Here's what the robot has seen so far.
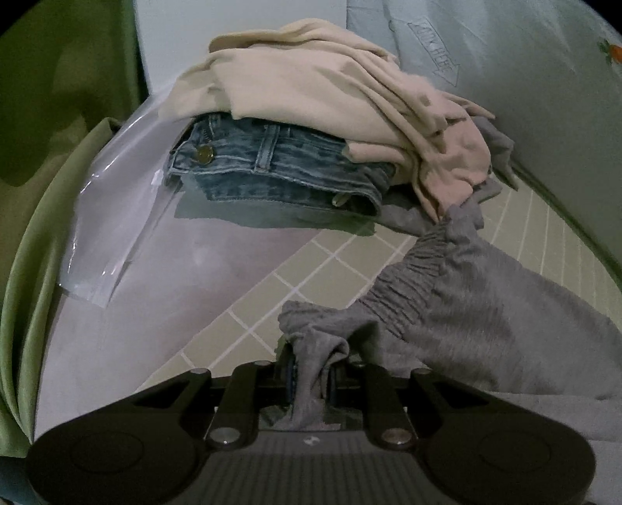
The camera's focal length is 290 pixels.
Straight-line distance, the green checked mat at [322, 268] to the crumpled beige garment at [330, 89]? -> I get 14.0 cm.
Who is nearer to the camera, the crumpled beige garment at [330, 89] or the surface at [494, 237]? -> Pretty sure it's the crumpled beige garment at [330, 89].
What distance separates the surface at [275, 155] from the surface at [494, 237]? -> Somewhere around 24.2 cm.
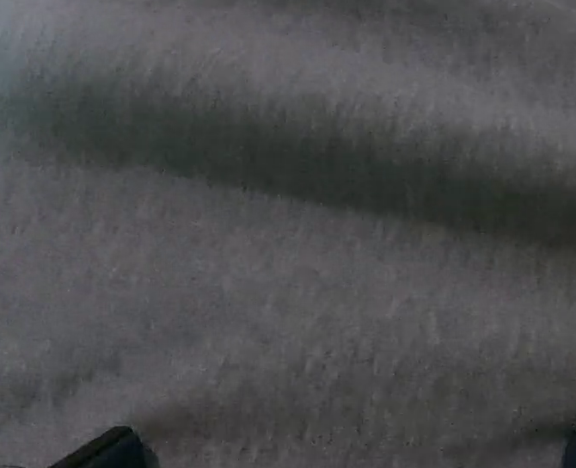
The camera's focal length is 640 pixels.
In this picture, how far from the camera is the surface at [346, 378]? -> That's 14.0 cm.
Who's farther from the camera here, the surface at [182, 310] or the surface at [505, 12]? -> The surface at [505, 12], I'd say.
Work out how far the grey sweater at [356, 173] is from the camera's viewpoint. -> 16.5 cm, roughly.
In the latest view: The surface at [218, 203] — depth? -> Somewhere near 17.0 cm.
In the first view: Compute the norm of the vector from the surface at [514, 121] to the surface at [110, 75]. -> The distance is about 56.1 cm.
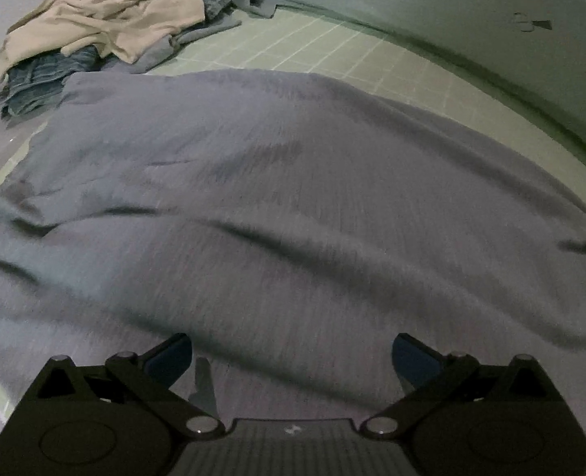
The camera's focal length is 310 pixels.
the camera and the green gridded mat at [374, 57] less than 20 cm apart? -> no
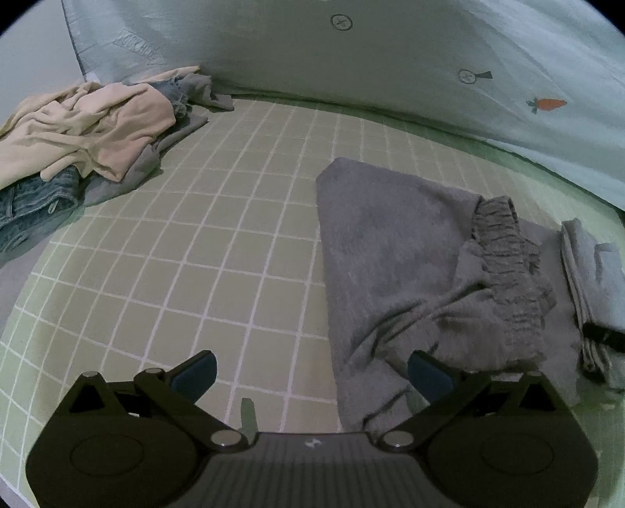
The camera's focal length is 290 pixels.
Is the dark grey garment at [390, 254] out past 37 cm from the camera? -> no
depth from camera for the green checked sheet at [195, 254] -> It's 24.3 cm away.
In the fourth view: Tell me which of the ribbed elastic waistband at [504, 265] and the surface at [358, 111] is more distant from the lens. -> Probably the surface at [358, 111].
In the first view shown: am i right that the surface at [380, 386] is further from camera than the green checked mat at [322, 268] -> no
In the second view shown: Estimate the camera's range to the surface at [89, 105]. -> 17.6 cm from the camera.
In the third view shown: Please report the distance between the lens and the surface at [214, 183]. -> Roughly 20.9 cm from the viewpoint.
